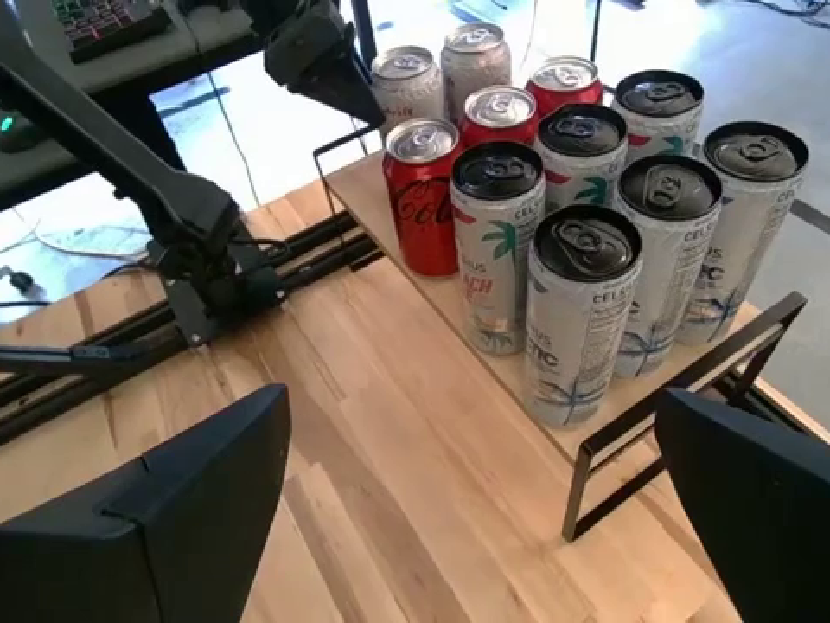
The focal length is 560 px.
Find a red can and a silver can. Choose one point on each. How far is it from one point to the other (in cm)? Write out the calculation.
Red can: at (421, 141), depth ≈ 41.2 cm
Silver can: at (476, 59), depth ≈ 48.9 cm
Offset across the image ≈ 10.6 cm
Depth offset = 48.9 - 41.2 = 7.7 cm
Total distance = √(offset across the image² + depth offset²) = √(10.6² + 7.7²) = 13.1 cm
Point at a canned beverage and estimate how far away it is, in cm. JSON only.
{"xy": [498, 189], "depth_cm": 32.0}
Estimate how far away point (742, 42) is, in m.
2.57
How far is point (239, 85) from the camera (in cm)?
272.1
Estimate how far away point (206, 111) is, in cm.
261.3
